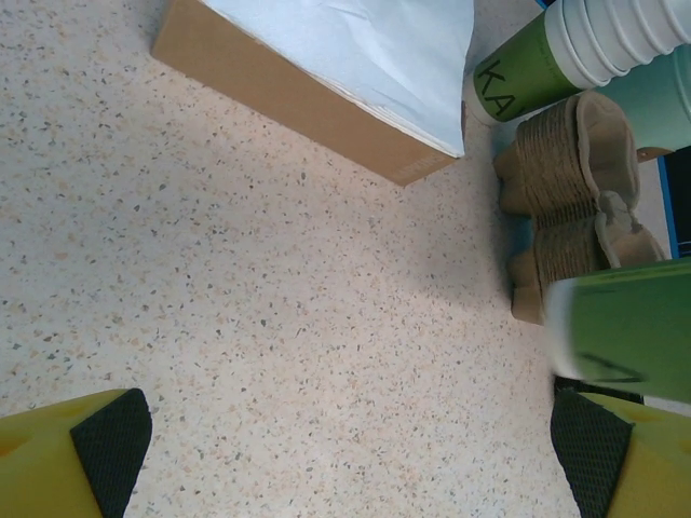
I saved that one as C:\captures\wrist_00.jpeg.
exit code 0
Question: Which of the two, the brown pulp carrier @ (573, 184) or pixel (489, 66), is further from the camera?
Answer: pixel (489, 66)

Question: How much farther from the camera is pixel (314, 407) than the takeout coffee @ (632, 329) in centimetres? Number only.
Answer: 6.1

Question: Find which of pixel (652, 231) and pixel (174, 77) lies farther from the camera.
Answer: pixel (652, 231)

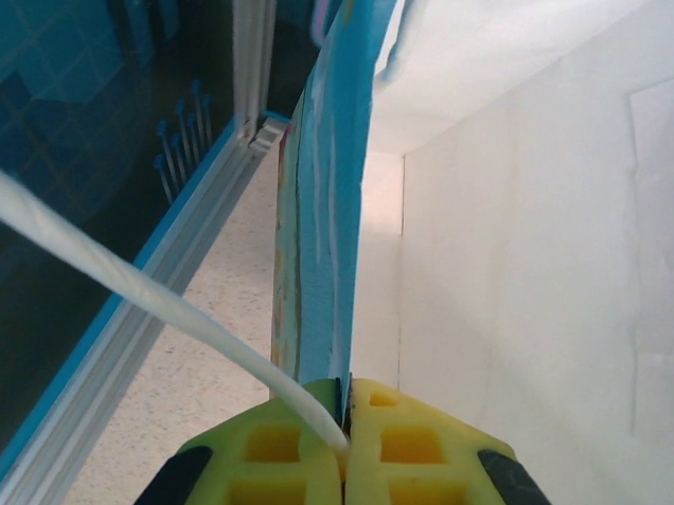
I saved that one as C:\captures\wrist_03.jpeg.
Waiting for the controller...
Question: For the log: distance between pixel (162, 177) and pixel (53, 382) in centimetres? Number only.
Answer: 26.2

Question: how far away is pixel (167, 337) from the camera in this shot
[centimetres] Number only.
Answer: 48.5

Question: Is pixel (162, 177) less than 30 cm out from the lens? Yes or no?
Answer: no

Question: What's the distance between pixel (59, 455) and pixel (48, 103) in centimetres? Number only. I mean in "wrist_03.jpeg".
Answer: 34.9

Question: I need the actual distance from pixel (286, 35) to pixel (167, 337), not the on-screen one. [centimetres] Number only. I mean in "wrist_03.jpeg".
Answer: 41.8

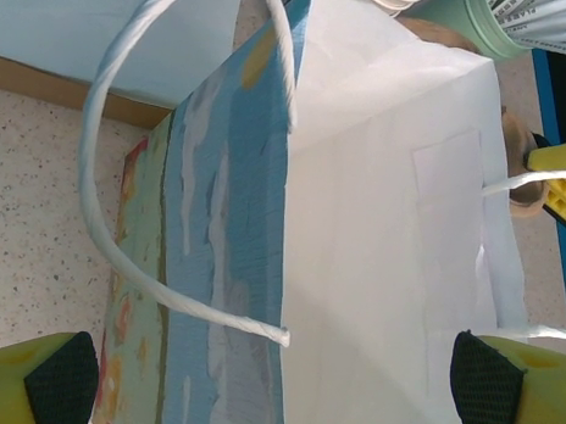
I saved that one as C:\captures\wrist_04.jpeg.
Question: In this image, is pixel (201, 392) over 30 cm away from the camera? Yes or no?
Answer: no

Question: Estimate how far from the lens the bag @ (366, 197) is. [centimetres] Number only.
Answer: 29.9

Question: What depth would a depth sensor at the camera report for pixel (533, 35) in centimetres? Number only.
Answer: 50.6

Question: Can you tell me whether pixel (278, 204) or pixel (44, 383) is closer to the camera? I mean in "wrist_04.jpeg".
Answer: pixel (44, 383)

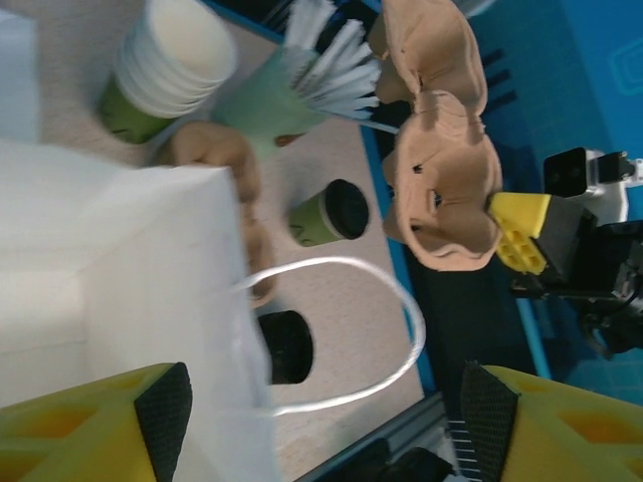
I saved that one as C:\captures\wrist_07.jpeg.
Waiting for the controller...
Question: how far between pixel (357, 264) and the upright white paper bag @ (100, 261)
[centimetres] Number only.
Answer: 25.6

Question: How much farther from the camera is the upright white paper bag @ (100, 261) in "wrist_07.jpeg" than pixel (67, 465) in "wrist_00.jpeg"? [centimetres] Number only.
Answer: 28.4

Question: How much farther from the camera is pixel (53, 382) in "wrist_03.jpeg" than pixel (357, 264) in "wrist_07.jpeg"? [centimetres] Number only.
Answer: 23.0

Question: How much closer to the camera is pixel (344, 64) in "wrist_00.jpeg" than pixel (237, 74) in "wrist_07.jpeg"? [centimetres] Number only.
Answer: 37.6

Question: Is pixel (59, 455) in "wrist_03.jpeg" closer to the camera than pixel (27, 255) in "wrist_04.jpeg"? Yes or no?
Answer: no

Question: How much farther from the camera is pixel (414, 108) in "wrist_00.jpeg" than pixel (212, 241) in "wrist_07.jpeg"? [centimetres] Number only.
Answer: 6.1

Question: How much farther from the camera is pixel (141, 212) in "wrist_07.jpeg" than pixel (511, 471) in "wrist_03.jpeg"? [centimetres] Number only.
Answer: 18.6

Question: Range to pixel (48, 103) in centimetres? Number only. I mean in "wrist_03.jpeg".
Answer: 28.4

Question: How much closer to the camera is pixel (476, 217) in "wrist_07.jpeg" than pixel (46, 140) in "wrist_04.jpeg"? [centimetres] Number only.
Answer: 7.2

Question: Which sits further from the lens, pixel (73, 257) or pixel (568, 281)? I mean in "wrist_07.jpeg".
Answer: pixel (73, 257)

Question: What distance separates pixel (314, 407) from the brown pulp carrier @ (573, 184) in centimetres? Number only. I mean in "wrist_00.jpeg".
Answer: 27.5

